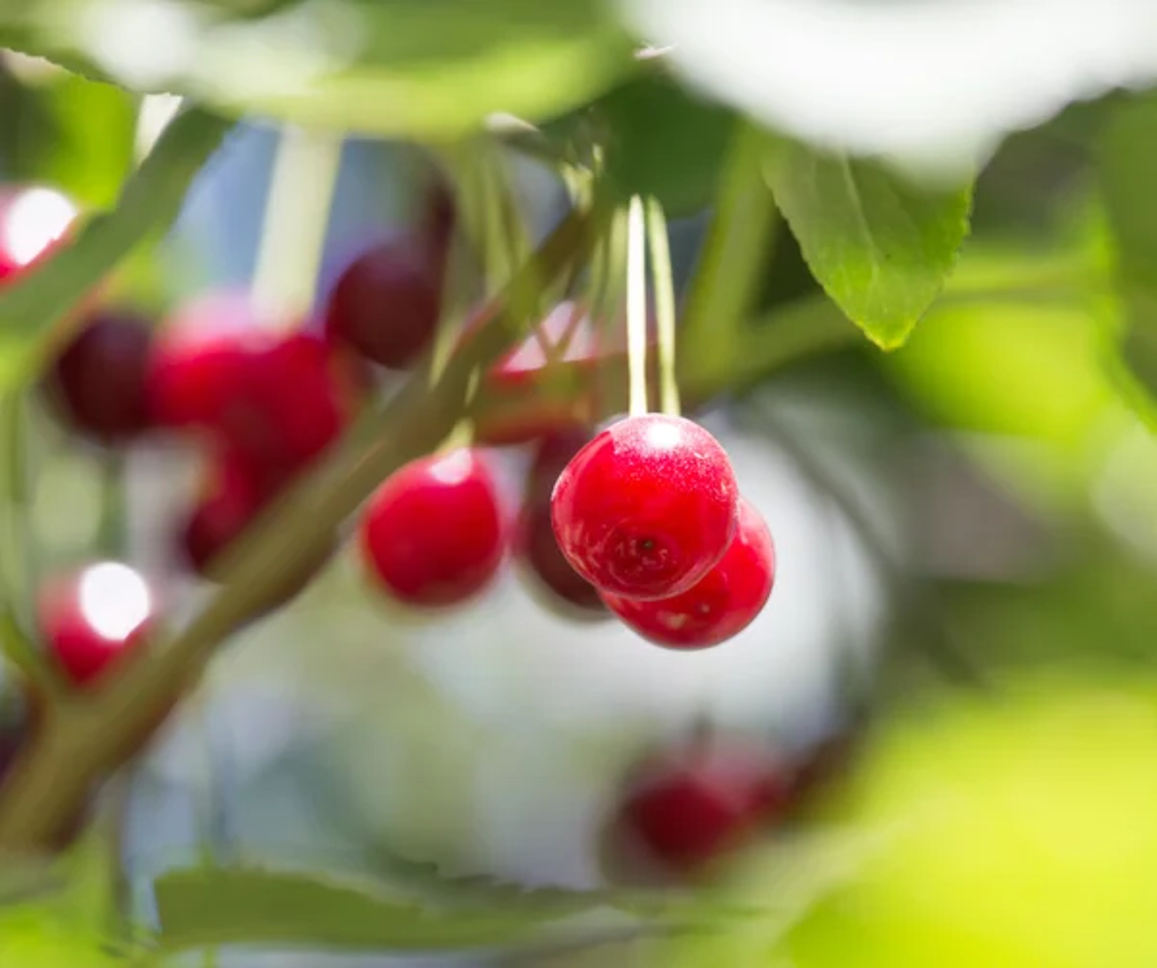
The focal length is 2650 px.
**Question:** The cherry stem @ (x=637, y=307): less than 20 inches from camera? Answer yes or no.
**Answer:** Yes.

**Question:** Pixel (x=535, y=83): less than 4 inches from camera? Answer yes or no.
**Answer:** No.

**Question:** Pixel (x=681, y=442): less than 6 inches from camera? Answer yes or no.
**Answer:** No.

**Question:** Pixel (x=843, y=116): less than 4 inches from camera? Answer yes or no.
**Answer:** No.

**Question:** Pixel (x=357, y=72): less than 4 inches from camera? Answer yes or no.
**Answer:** No.

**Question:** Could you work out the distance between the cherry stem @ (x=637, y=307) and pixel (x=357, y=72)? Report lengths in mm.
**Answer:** 37 millimetres.

